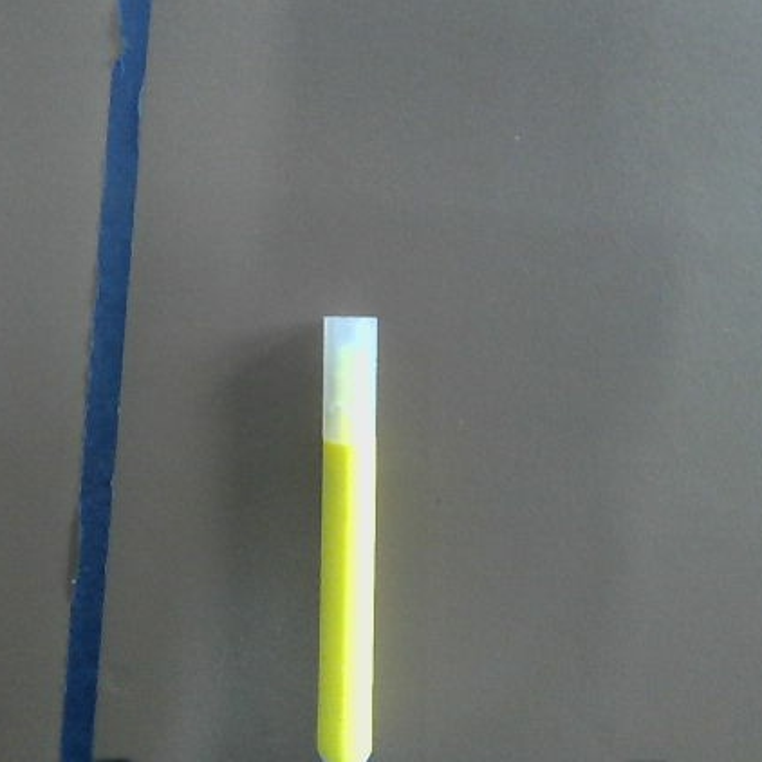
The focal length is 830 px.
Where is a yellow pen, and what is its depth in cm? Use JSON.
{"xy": [347, 336], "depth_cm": 24.2}
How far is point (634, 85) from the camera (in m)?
0.24
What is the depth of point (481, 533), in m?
0.25
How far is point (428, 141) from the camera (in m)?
0.25
